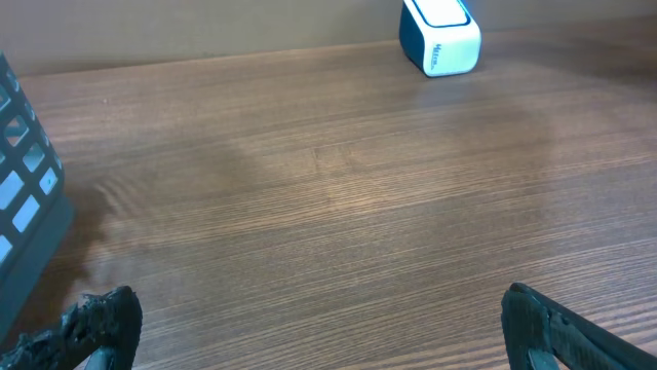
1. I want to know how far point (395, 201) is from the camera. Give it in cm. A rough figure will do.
31 cm
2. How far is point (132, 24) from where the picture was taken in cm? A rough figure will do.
50 cm
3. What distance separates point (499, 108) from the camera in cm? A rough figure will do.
42 cm
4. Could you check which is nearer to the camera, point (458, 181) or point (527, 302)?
point (527, 302)
